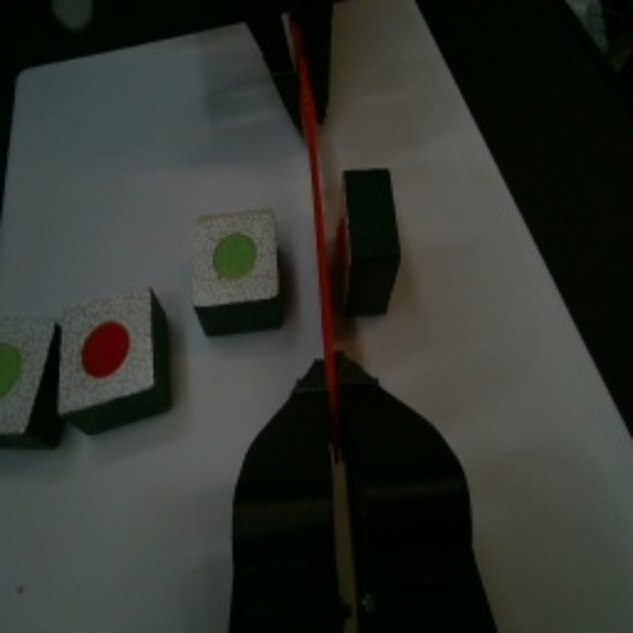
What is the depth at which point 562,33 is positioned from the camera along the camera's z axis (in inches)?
9.34

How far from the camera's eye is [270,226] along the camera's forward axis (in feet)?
0.514

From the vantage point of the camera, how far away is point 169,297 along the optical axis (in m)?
0.171

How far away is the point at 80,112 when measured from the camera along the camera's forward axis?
215mm

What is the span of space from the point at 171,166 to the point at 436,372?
15.3 centimetres

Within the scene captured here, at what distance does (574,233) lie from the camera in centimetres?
18.2

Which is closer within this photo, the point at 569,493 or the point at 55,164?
the point at 569,493

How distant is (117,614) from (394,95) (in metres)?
0.224

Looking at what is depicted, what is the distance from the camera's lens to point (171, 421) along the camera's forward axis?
0.151 metres

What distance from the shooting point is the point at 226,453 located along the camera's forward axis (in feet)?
0.480

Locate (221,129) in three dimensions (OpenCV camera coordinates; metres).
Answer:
(-0.053, -0.077, 0.207)

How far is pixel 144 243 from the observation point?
0.600 ft

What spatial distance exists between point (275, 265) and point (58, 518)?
0.107 metres

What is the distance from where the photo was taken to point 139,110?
21.6 cm

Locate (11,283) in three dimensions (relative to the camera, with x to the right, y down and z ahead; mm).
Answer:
(-142, -12, 174)

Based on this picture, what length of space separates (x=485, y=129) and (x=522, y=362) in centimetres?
10.4

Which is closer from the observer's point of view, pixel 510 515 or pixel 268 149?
pixel 510 515

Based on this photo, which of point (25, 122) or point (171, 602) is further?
point (25, 122)

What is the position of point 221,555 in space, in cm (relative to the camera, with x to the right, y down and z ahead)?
(-3.4, 6.3, 13.4)

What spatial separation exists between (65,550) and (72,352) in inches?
2.09

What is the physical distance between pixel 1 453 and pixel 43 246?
7.5 cm
